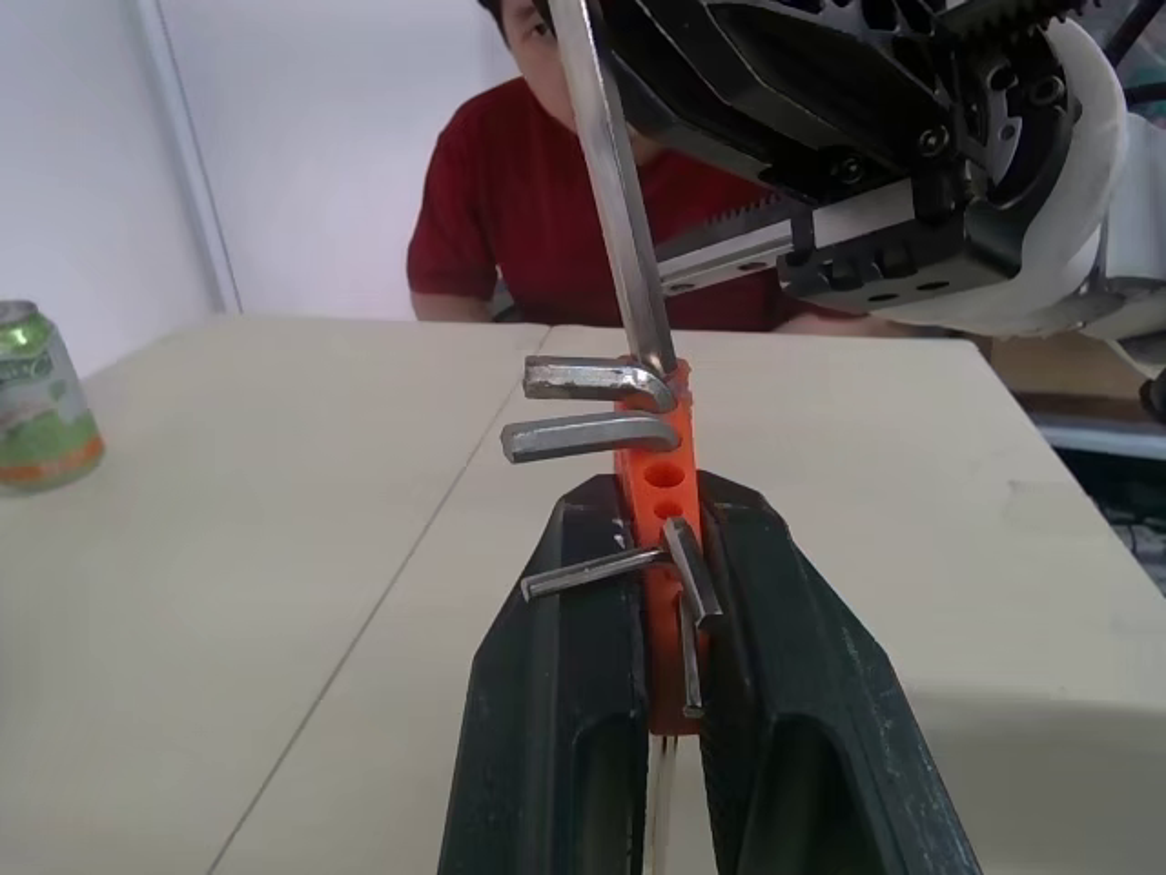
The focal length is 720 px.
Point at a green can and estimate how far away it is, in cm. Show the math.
Position in the image: (50, 438)
Edges: (51, 323), (51, 487)
Span in the image = 487 - 323 = 164 px
Physical span ~ 10.3 cm
Depth = focal length * physical span / span in the image = 720 * 10.3 / 164 = 45.2 cm
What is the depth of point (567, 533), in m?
0.075
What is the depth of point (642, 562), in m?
0.071
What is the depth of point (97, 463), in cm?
47.8
